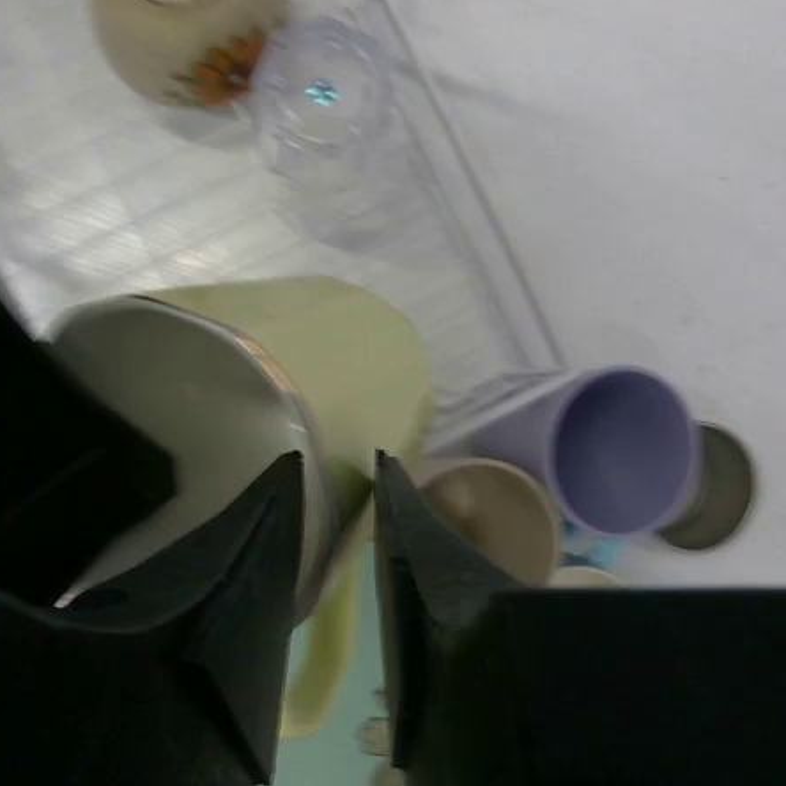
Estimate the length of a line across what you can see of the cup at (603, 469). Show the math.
Physical span ~ 8.7 cm
Opposite edges: (558, 389), (640, 534)
Span in pixels = sqrt((640 - 558)**2 + (534 - 389)**2) = 167 px
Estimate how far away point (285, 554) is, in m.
0.13
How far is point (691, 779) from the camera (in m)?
0.03
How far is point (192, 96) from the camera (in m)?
0.39
